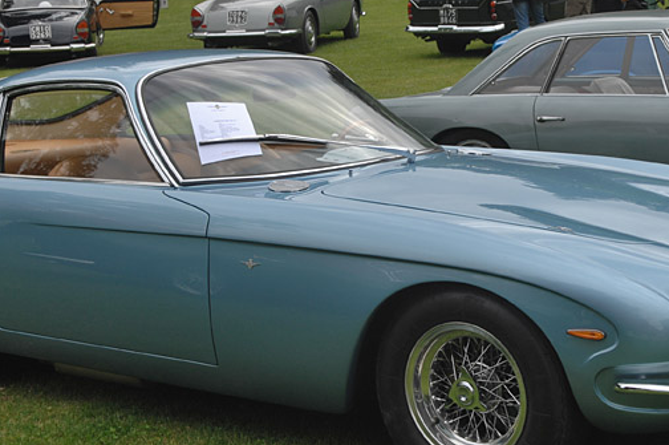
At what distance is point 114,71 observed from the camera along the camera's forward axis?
5.20 m

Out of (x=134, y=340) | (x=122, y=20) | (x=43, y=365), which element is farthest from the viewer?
(x=122, y=20)

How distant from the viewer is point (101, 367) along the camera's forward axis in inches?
191

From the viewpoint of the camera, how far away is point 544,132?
7782 millimetres

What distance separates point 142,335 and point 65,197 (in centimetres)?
67

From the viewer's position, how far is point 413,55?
1915cm

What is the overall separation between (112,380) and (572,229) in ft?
6.44

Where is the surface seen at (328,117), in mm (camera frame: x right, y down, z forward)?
(-25, -439, 5188)

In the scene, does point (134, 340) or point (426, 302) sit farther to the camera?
point (134, 340)

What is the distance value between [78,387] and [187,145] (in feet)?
4.28

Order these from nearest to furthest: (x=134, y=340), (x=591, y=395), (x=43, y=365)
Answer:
(x=591, y=395), (x=134, y=340), (x=43, y=365)

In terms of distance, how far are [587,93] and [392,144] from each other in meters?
2.96

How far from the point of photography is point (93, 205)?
4807mm

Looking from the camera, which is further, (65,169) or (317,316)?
(65,169)

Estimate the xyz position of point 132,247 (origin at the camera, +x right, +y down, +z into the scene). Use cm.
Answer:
(-75, 9, 464)

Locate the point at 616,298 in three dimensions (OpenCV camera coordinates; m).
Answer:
(0.84, 0.22, 3.67)

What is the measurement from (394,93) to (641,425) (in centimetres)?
1123

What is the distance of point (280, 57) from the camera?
547 cm

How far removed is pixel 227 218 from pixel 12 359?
72.2 inches

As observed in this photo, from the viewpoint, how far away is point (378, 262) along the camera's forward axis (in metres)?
4.06

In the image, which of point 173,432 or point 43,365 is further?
point 43,365

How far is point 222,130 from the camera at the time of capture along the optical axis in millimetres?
4893

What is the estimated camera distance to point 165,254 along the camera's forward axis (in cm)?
456
